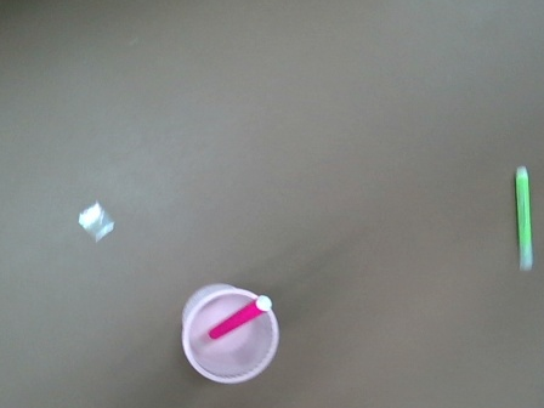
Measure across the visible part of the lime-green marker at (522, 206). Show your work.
Physical span ≈ 14.1 cm
Edge pixels: (521, 166), (526, 269)
Span in pixels = sqrt((526 - 521)^2 + (269 - 166)^2) = 103 px
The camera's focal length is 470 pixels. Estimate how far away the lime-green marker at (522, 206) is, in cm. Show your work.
Depth = focal length * physical span / span in pixels = 470 * 14.1 / 103 = 64.3 cm
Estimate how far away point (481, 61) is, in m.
0.61
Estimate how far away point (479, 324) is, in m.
0.63
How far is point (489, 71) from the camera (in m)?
0.62
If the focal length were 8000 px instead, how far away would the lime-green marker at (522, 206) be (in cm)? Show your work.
Depth = focal length * physical span / span in pixels = 8000 * 14.1 / 103 = 1095.1 cm
